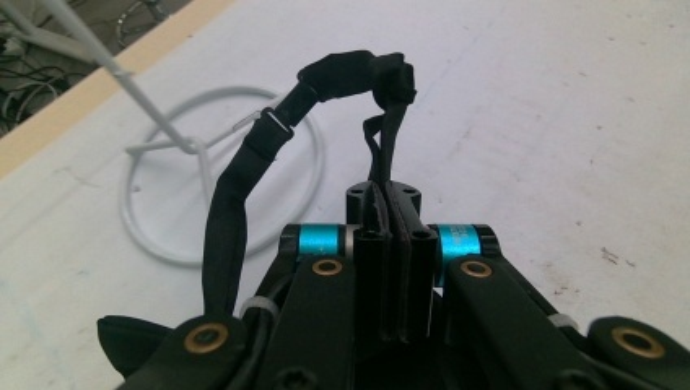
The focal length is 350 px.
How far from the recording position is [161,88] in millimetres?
279

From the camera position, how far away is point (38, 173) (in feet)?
0.834

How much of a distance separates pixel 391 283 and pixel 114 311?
19.1 cm

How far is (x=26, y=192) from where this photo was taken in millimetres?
247

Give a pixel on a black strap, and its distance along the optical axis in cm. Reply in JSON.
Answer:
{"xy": [236, 187], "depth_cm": 12.9}

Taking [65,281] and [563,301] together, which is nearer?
[563,301]

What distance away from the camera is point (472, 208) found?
0.668 feet

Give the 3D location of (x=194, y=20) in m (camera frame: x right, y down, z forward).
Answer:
(-0.146, -0.170, 0.340)

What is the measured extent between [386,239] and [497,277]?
0.024 m

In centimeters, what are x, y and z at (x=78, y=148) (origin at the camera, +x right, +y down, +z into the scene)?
(-19.8, -3.5, 26.0)

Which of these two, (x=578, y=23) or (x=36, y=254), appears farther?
(x=578, y=23)

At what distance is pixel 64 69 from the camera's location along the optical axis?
1.299 m

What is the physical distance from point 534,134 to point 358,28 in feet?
0.520

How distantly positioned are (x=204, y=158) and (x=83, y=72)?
1420mm

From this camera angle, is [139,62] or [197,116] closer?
[197,116]

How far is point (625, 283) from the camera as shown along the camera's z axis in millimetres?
176

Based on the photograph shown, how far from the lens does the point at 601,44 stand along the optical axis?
249 mm

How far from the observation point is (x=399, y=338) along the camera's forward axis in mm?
82
